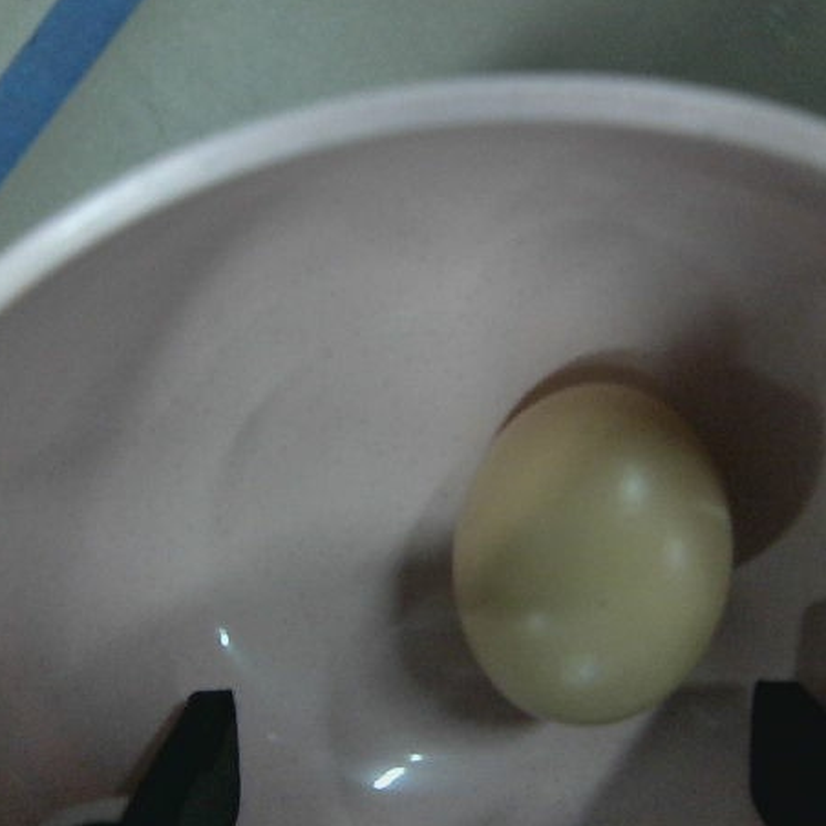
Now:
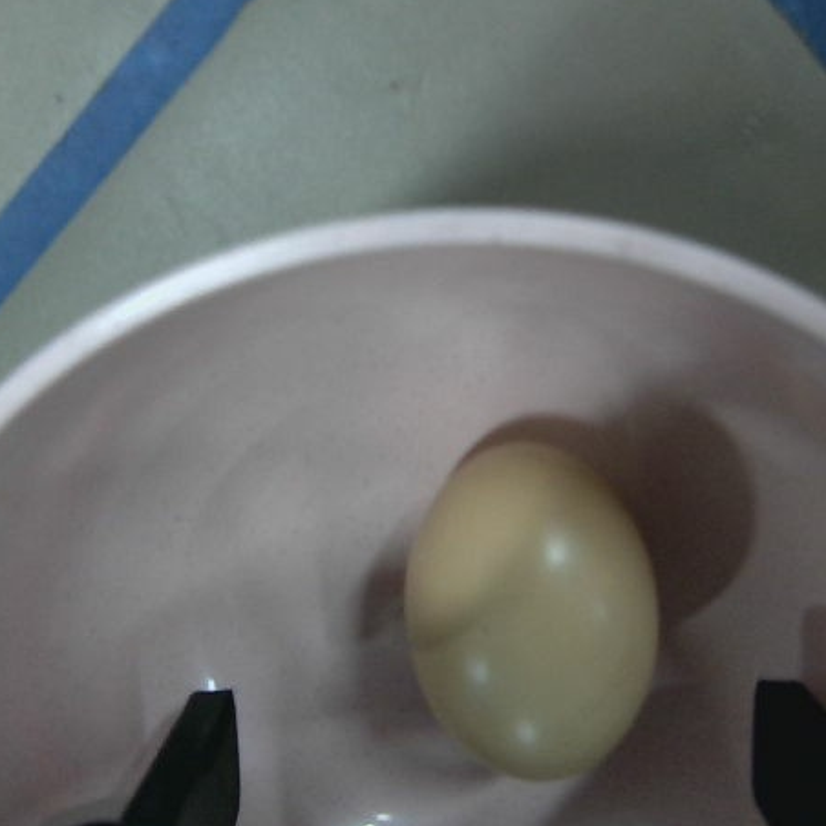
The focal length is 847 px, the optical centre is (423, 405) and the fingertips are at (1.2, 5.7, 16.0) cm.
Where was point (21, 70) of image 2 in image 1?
out of view
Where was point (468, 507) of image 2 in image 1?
[516, 460]
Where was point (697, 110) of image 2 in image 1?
out of view
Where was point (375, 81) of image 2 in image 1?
out of view
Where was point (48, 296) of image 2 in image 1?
[21, 213]
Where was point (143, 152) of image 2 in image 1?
[118, 53]
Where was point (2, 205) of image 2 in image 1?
out of view
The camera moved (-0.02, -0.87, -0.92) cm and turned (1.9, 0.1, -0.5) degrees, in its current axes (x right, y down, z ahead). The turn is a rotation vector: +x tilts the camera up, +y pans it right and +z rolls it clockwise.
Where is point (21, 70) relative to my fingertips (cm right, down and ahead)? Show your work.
Same point in image 1: out of view, so can't triangulate
Depth by eye: about 14.3 cm
Right of the camera = (x - centre x) * depth / focal length = (21 - 423) * 14.3 / 847 = -6.8 cm
Down from the camera = (y - centre y) * depth / focal length = (70 - 405) * 14.3 / 847 = -5.7 cm
From the fingertips = (right, down, depth) - fingertips = (-6.8, -5.7, 14.3) - (1.2, 5.7, 16.0) = (-8.0, -11.4, -1.7) cm
Between the fingers? no
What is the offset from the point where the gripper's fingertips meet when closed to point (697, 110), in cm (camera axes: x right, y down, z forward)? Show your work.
Same point in image 1: out of view, so can't triangulate
Depth by eye: about 14.5 cm
Right of the camera = (x - centre x) * depth / focal length = (697 - 423) * 14.5 / 847 = 4.7 cm
Down from the camera = (y - centre y) * depth / focal length = (110 - 405) * 14.5 / 847 = -5.1 cm
From the fingertips = (right, down, depth) - fingertips = (4.7, -5.1, 14.5) - (1.2, 5.7, 16.0) = (3.5, -10.8, -1.5) cm
Between the fingers? no
